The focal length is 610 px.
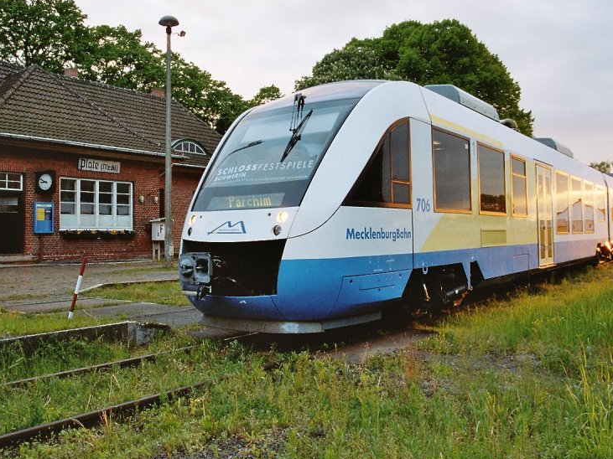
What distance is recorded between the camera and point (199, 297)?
6.32m

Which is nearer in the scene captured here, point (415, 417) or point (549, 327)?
point (415, 417)

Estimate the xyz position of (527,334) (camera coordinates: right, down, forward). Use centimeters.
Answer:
(245, 117, 700)

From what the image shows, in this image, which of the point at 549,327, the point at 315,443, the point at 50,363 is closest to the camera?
the point at 315,443

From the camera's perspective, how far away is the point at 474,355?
6.27m

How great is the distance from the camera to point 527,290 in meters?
12.4

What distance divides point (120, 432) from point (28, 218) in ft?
56.6

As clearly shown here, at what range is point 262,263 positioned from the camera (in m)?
6.02

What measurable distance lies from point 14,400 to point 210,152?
23.3 metres

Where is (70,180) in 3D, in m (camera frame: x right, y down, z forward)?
(-8.10, -1.68, 20.61)

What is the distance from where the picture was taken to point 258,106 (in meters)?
7.91

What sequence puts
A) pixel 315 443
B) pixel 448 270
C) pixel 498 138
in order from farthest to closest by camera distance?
1. pixel 498 138
2. pixel 448 270
3. pixel 315 443

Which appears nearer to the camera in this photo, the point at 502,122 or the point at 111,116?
the point at 502,122

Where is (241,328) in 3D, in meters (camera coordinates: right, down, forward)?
(-0.68, 1.03, 6.37)

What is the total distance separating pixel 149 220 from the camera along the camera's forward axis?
76.4 ft

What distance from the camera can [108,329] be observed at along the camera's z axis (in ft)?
22.4

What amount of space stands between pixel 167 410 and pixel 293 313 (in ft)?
6.18

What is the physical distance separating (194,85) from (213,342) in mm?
34972

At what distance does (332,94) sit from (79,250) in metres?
16.0

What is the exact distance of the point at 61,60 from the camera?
119 ft

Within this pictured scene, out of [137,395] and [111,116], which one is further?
[111,116]

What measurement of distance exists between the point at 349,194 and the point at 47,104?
18.4m

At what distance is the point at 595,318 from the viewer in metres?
6.99
